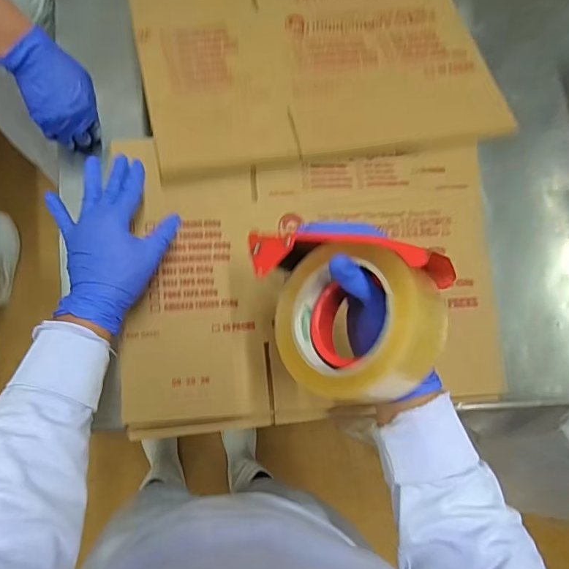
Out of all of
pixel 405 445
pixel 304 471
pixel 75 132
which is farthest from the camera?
pixel 304 471

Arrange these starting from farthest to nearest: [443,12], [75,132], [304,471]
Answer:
[304,471] > [443,12] > [75,132]

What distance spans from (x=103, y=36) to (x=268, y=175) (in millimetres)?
368

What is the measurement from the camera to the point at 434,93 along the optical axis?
58.7cm

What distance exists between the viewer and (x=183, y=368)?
474 millimetres

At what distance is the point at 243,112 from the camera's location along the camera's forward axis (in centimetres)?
54.0

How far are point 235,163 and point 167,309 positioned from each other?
0.581 feet

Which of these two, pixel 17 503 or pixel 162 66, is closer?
pixel 17 503

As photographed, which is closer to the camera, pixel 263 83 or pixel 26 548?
pixel 26 548

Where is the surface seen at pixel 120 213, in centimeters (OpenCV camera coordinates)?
(-15.3, -6.4, 41.9)

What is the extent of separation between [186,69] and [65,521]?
1.600 ft

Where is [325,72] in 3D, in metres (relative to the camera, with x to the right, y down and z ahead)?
(0.045, -0.253, 0.594)

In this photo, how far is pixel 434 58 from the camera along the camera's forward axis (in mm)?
606

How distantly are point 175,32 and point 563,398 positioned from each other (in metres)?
0.698

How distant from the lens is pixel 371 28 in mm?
632

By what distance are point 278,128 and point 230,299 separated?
203 mm

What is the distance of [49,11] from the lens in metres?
0.672

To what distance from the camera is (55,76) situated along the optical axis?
528 mm

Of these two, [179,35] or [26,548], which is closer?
[26,548]

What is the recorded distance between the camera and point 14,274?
1226 mm

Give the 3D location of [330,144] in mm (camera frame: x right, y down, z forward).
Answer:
(51, -161, 565)

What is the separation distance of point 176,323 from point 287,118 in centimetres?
26.7

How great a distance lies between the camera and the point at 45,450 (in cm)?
30.2
